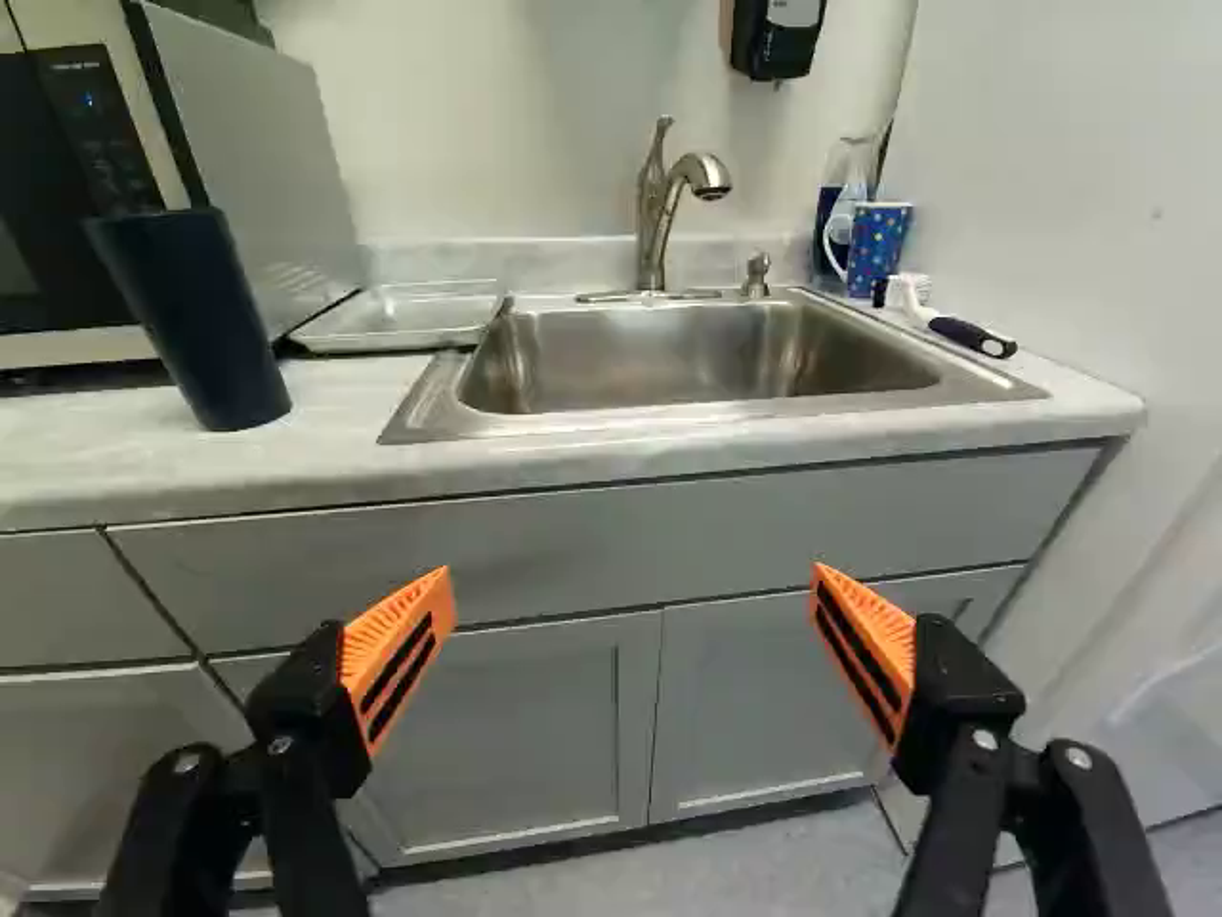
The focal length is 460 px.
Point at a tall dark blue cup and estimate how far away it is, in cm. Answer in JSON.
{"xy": [195, 314], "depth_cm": 34.3}
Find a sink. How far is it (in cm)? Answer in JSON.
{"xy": [436, 405], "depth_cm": 43.7}
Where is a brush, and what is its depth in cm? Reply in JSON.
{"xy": [951, 329], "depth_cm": 59.2}
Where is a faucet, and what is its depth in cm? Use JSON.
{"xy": [657, 218], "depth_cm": 71.0}
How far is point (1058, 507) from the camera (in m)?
0.505
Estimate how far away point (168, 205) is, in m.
0.391
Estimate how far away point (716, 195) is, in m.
0.559
